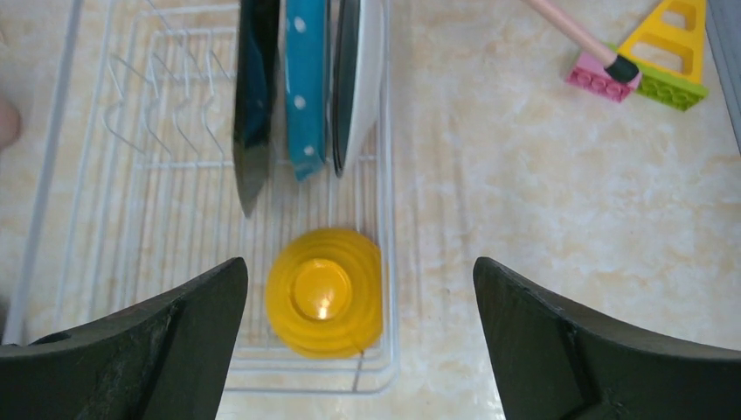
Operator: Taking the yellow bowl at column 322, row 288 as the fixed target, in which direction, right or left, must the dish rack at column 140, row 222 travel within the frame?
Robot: Right
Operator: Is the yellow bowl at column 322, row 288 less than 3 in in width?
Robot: No
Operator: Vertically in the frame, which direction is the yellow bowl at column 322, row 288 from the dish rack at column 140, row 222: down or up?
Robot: Down
